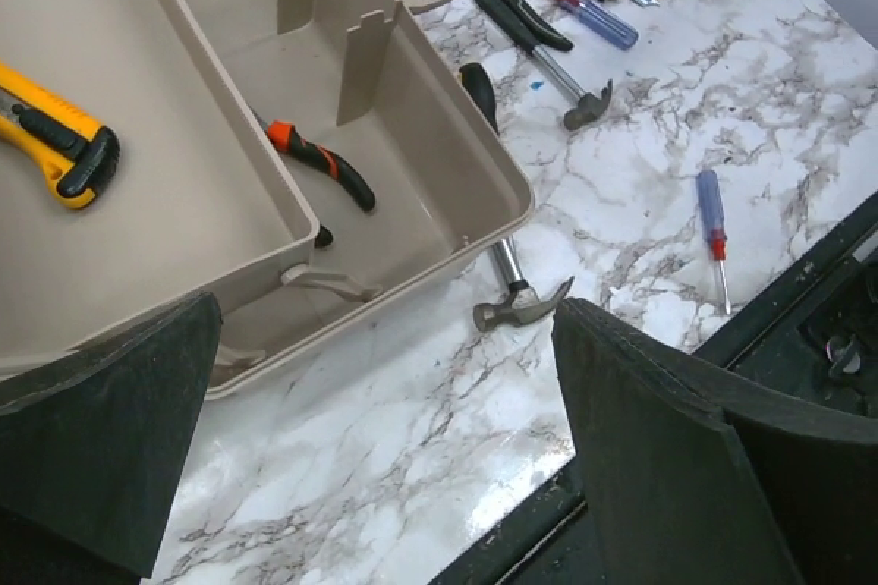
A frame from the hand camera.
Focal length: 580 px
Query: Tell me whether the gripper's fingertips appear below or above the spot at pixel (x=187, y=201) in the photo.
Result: below
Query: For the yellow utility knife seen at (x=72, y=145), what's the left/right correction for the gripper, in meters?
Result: 0.143 meters left
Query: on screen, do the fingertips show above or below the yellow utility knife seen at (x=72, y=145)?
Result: below
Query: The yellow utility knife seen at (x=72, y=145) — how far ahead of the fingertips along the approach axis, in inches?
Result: 4.4 inches
